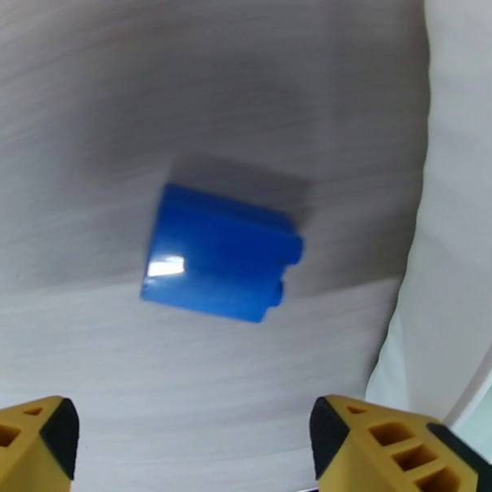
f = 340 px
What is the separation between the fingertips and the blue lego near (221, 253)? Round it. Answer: 5 centimeters
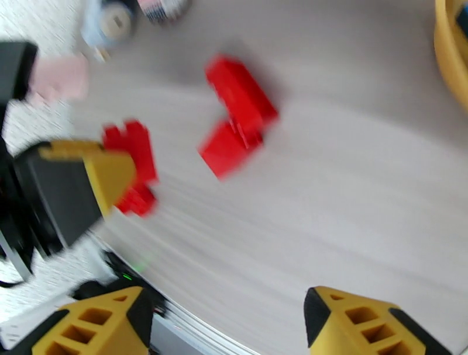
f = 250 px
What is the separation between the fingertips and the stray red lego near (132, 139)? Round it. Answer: 11 centimeters
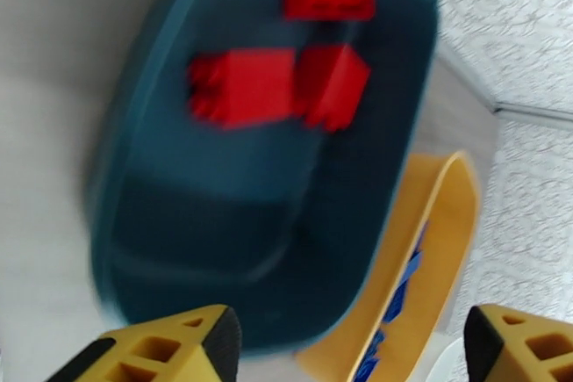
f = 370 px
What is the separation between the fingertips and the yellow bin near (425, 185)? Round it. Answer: 20 centimeters
